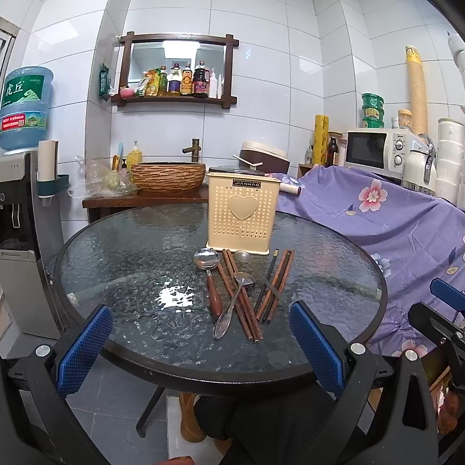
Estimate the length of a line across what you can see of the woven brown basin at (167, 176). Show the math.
Real span ≈ 14.5 cm
Edges: (167, 194), (168, 162)
Apparent span = √((168 - 167)² + (194 - 162)²) = 32 px
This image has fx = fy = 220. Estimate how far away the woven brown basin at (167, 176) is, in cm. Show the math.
Distance = focal length × real span / apparent span = 220 × 14.5 / 32 = 99.7 cm
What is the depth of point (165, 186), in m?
0.97
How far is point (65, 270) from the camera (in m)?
0.34
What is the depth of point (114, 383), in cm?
77.2
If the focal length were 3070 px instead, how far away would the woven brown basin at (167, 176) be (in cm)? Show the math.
Distance = focal length × real span / apparent span = 3070 × 14.5 / 32 = 1391.1 cm
